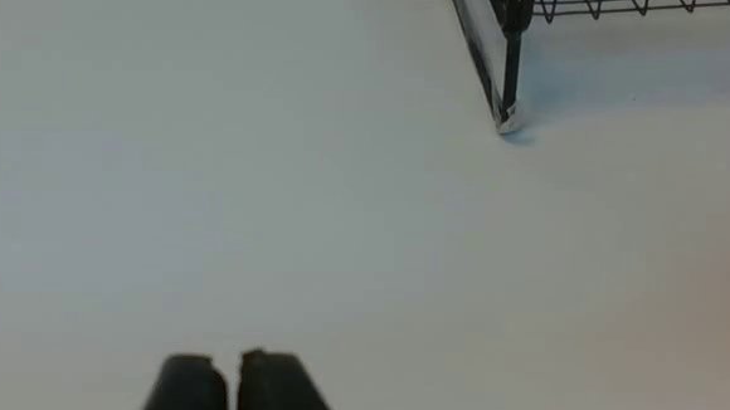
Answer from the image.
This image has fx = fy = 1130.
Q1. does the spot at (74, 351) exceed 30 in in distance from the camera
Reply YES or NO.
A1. NO

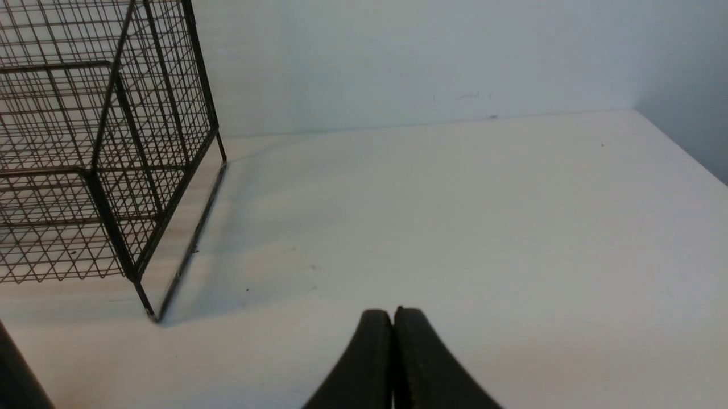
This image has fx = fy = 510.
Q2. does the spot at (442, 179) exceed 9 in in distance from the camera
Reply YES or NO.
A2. YES

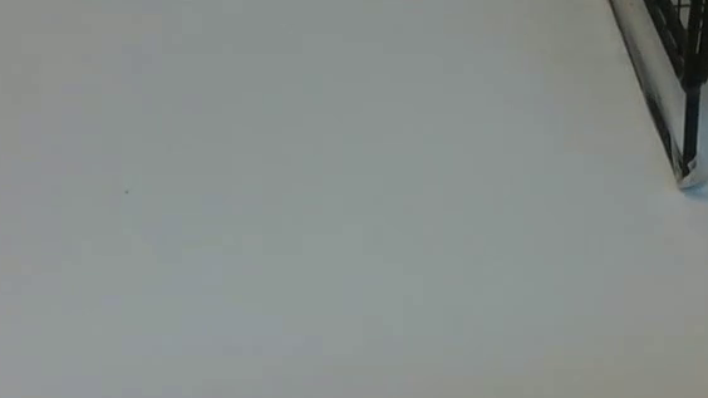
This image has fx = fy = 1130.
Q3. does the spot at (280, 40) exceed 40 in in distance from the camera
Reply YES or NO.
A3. NO

